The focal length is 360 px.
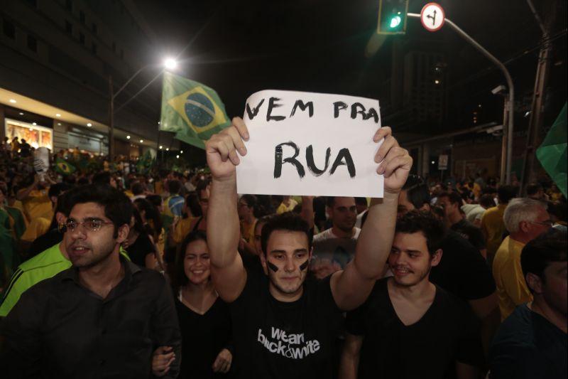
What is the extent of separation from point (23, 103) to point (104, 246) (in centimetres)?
2681

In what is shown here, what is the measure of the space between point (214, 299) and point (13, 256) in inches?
128

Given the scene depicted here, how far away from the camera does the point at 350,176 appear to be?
1.80 m

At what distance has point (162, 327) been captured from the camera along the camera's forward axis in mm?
2426

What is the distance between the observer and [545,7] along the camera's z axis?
7488mm

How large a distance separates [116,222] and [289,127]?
144cm

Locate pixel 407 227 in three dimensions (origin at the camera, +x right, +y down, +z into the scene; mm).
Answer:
(872, 266, 2514)

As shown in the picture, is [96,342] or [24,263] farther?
[24,263]

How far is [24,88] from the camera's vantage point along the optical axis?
2119 cm

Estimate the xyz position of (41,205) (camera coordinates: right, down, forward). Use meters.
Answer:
(-4.21, 0.27, 6.17)

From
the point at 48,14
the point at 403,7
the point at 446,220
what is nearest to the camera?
the point at 446,220

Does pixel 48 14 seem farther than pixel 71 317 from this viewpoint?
Yes

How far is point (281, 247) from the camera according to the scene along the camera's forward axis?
2.12m

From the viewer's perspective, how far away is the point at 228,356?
287 centimetres

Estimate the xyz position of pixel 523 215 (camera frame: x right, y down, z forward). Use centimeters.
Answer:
(223, 24, 330)

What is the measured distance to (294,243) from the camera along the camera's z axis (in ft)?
6.97

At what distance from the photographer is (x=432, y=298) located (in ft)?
7.75

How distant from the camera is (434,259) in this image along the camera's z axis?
2529 mm

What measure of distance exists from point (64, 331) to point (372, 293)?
1.93 meters

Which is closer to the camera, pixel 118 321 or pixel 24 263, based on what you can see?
pixel 118 321

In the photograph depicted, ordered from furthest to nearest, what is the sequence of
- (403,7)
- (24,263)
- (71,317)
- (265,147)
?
(403,7) > (24,263) > (71,317) > (265,147)

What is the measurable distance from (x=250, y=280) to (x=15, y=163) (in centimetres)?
1444

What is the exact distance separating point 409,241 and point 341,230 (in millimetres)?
1398
